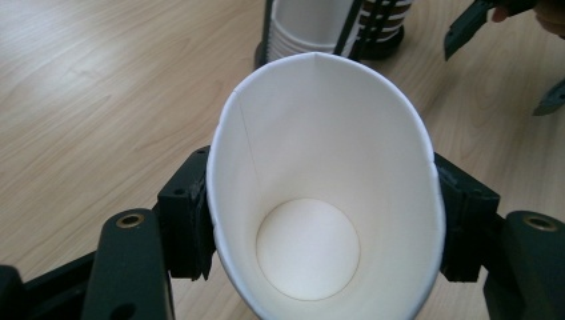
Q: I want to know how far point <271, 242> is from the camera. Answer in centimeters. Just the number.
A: 14.0
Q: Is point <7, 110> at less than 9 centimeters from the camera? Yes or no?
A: no
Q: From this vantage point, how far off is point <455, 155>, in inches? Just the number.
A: 10.3
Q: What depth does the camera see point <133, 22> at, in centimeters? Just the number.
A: 29.5
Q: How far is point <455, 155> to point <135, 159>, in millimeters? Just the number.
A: 272
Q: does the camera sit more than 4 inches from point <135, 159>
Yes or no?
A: yes
